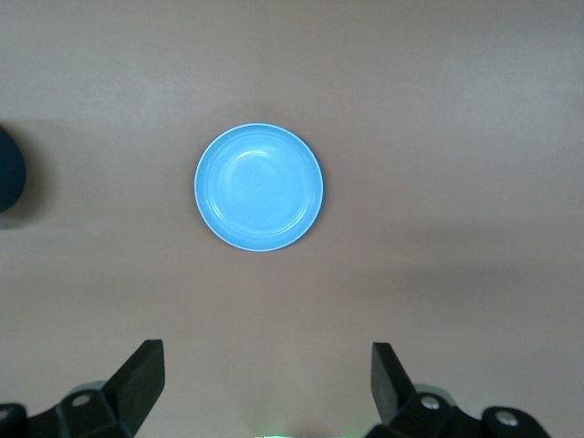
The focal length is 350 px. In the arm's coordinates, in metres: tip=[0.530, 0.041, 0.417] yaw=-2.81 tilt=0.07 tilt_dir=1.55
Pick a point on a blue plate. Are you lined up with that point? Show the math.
Blue plate: at (258, 177)
Spot straight below the gripper: (291, 211)
Offset right in the picture ≈ -0.050 m
Offset up in the picture ≈ 0.054 m
Picture right, in the arm's axes = (cos(yaw), sin(yaw)) = (cos(-2.81), sin(-2.81)) = (-0.946, -0.326)
Picture up, in the arm's axes = (-sin(yaw), cos(yaw)) = (0.326, -0.946)
Move = offset right × picture right + offset up × picture up = -0.050 × (-0.946, -0.326) + 0.054 × (0.326, -0.946) = (0.065, -0.035) m
New position = tip + move = (0.530, 0.041) + (0.065, -0.035) = (0.595, 0.006) m
Distance to move = √(0.065² + (-0.035)²) = 0.074 m
Lined up (within 0.02 m)? 0.074 ≥ 0.02, so no
